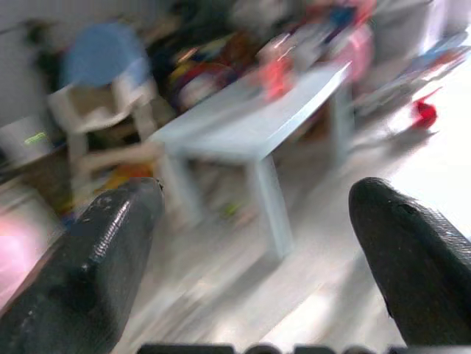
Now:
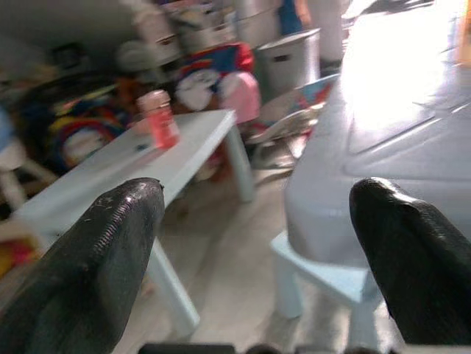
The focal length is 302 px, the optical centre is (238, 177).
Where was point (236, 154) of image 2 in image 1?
[338, 113]
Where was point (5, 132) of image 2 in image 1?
[142, 72]
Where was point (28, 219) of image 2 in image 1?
[160, 143]
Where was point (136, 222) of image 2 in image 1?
on the gripper
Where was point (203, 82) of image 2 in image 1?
[315, 40]
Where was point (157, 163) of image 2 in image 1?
[271, 107]
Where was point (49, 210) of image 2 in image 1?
[179, 134]
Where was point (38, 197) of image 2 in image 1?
[168, 124]
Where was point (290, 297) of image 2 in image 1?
hidden
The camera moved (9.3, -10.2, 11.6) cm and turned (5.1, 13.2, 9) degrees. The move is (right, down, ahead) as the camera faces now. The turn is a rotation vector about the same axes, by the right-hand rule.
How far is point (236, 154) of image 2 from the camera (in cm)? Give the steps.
In image 1: (338, 113)
Lens distortion: small
With the camera's turn undone = (338, 113) rotated by (-5.1, -13.2, -9) degrees = (256, 134)
Shift in x = 256 - 236 = 20 px
Pixels from centre = 256 - 238 = 18 px
Depth = (focal length * move right - pixels from centre * move ahead) / shift = (302 * 9.3 - 18 * 11.6) / 20 = (2808.6 - 208.8) / 20 = 2599.8 / 20 = 130.0 cm
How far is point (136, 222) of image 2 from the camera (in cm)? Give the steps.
In image 1: it moves with the camera, so can't triangulate
Estimated depth ~ 8.1 cm
